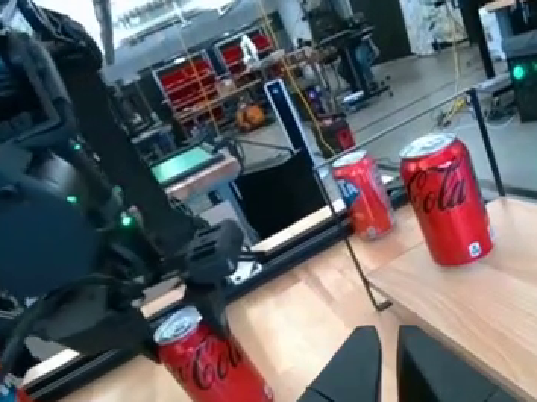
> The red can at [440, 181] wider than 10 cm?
no
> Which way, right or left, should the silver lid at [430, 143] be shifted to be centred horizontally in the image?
left
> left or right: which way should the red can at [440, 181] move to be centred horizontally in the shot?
left
